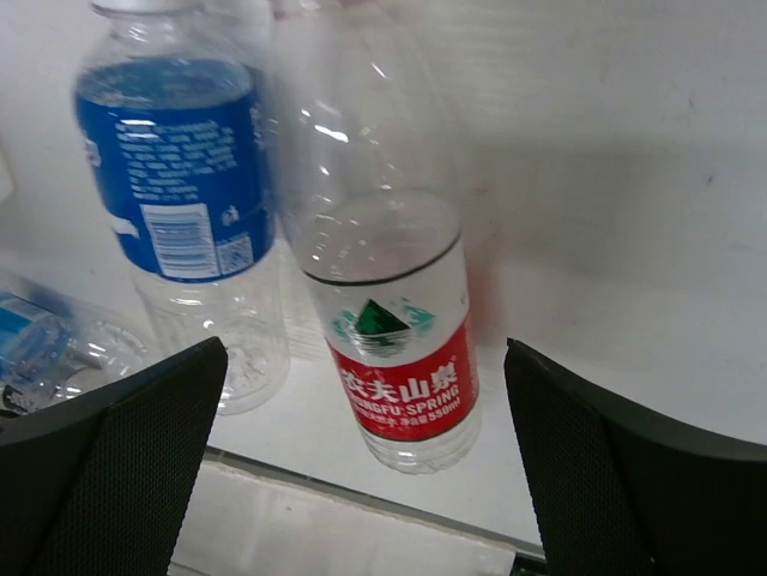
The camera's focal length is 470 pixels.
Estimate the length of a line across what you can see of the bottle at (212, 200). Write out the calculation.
True size ≈ 5.9 cm
Endpoints: (109, 213), (271, 193)
Size in pixels = √((271 − 109)² + (213 − 193)²) = 163 px
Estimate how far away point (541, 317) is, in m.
0.221
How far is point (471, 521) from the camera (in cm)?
37.8
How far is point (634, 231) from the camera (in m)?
0.180
